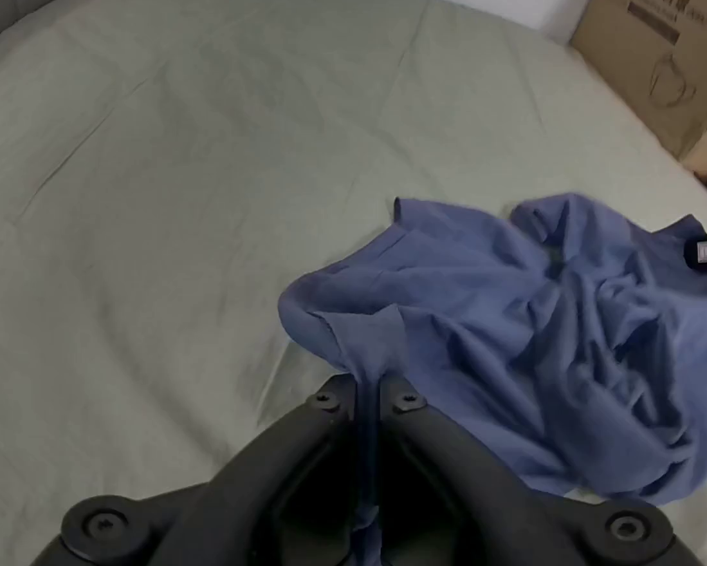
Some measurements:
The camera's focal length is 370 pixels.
Q1. Report the depth value at the spot at (581,320). (Unit: cm)
A1. 22.3

Q2. How far off is the spot at (200,13) from whoever took this picture? (Unit: cm)
A2. 46.0

Q3. between the spot at (272,89) and the spot at (680,98) which is further from camera
A3. spot at (680,98)

Q4. Would the spot at (244,155) be more than 10 centimetres from the camera in this shot? Reply YES or NO.
A4. YES

Q5. Check whether the distance from the camera to the spot at (300,418) exceeds 4 centimetres. Reply YES or NO.
A5. YES

Q6. Check whether the distance from the camera to the spot at (144,17) exceeds 84 centimetres. Reply YES or NO.
A6. NO

Q7. Find the distance between the spot at (200,13) and the spot at (272,89). (Unit: cm)
A7. 30.4

